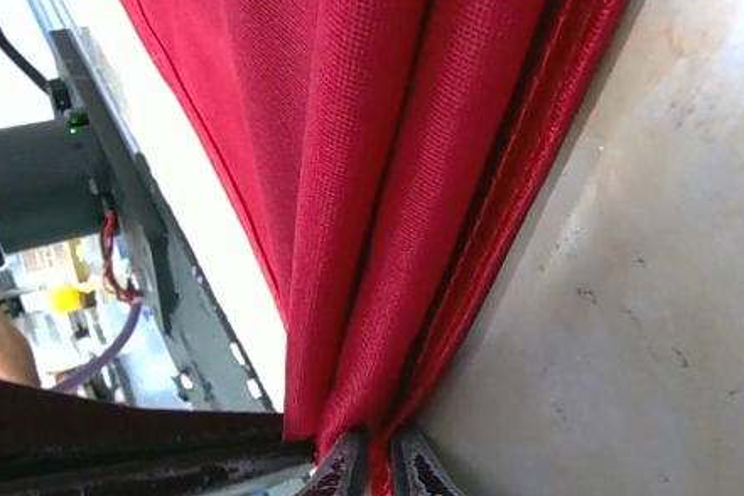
1. Distance from the end of the fingers to the red cloth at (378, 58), please.
1. 52 millimetres 2. 79 millimetres
2.
